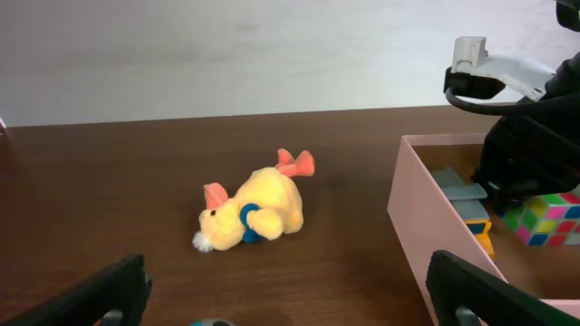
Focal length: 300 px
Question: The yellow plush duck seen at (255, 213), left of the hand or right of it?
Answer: left

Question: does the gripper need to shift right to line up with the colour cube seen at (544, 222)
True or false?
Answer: true

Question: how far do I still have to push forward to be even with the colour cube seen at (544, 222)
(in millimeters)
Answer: roughly 165mm

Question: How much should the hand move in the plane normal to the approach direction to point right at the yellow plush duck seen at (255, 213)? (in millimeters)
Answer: left: 36mm, down: 102mm

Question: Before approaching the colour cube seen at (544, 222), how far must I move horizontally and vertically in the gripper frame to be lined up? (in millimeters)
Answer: right: 252mm, down: 108mm

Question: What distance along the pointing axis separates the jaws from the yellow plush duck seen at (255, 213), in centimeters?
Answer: roughly 17.3cm

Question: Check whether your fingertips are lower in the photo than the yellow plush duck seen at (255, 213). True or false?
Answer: true

